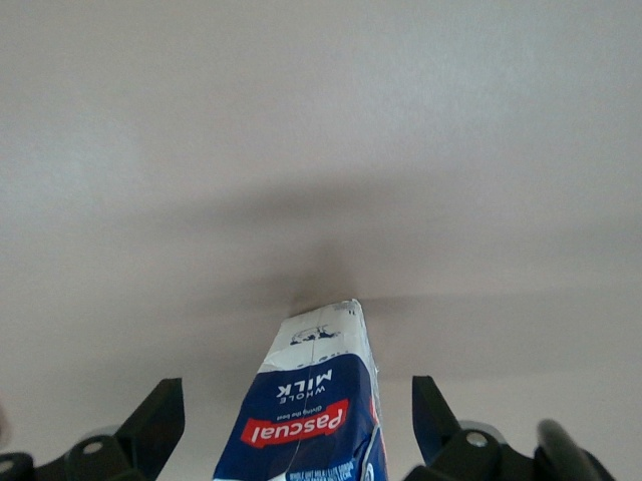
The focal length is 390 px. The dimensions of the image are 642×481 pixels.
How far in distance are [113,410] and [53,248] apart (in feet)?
0.605

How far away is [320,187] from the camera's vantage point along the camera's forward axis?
0.328 metres

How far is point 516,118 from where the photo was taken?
11.66 inches

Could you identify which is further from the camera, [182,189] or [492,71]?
[182,189]

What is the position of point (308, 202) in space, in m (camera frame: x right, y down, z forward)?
(-0.013, -0.033, 0.332)

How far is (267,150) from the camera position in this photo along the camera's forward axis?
325 mm

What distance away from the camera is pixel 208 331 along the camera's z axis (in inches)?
14.78

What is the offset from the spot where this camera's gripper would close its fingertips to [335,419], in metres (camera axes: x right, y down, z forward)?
(0.017, 0.028, 0.028)

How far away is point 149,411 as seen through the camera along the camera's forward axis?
0.403 ft

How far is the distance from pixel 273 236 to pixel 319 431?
18.9cm

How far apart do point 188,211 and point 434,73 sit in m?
0.236

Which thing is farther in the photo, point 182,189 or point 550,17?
point 182,189

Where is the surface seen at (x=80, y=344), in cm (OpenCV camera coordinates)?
(-25.1, 10.6, 39.7)

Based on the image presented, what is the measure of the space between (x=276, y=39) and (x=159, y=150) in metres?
0.136

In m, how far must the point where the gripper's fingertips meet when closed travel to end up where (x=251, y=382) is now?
0.243

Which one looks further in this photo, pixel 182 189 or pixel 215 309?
pixel 215 309

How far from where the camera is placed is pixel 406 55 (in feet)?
0.964

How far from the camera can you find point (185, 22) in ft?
1.005

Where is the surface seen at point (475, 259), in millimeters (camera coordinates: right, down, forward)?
(129, 14, 327)

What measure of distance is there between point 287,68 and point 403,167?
12.2 cm

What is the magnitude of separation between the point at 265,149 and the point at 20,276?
0.932 feet

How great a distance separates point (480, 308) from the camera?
33.8cm

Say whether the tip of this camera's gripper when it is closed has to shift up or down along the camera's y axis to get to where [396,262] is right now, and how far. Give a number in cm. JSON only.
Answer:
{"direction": "up", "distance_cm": 4.2}

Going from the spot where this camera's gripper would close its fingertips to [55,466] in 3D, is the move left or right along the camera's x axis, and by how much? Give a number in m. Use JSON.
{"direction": "left", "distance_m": 0.061}

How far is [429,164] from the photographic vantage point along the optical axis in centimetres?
31.2
